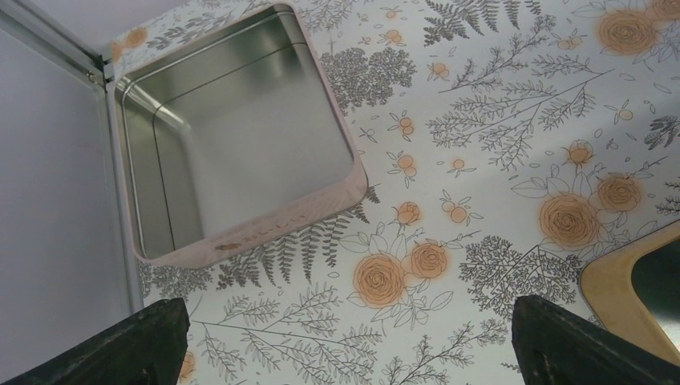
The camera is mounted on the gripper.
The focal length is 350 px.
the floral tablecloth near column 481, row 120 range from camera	11.4 in
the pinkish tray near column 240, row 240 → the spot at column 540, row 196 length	9.1 in
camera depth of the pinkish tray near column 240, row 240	10.6 in
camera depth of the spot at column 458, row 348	9.6 in
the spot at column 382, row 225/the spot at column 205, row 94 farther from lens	The spot at column 205, row 94
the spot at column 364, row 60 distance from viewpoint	13.1 in
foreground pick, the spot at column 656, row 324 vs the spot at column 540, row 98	The spot at column 656, row 324
